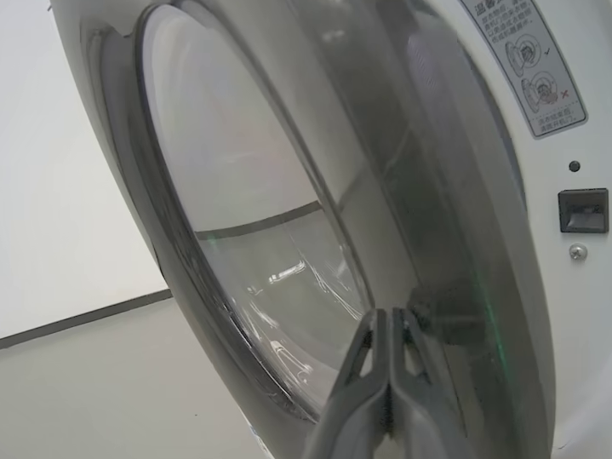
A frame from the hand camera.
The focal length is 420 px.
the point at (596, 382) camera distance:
0.198 meters
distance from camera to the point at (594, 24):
0.146 meters
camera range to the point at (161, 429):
0.915 meters
